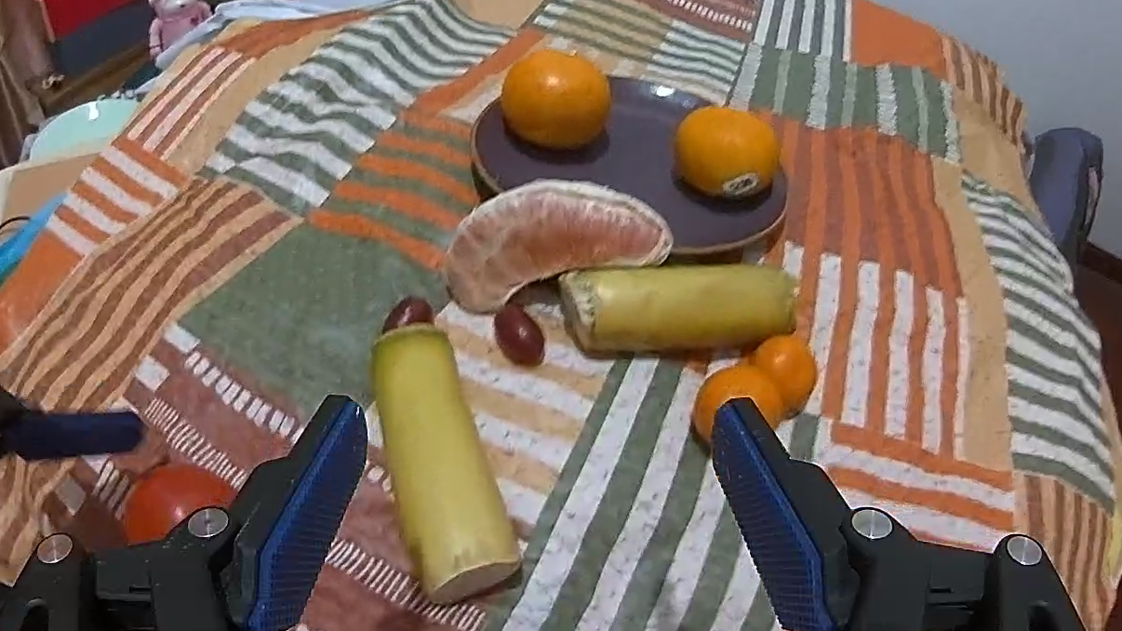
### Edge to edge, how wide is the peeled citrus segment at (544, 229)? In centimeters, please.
roughly 4.2 cm

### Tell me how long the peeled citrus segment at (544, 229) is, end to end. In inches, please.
roughly 3.9 in

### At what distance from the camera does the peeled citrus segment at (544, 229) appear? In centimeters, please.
roughly 25.6 cm

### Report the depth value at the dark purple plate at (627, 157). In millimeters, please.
roughly 356 mm

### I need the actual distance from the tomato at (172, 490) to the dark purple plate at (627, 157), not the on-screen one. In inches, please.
roughly 12.0 in

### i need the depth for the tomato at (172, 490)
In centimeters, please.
roughly 15.1 cm

